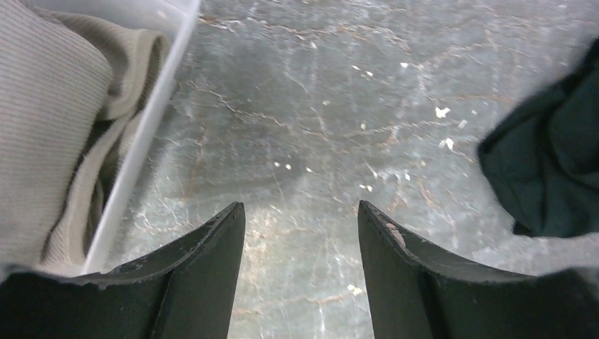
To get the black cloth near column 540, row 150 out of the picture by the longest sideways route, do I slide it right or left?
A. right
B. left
B
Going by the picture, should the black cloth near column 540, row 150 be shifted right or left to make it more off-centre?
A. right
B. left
A
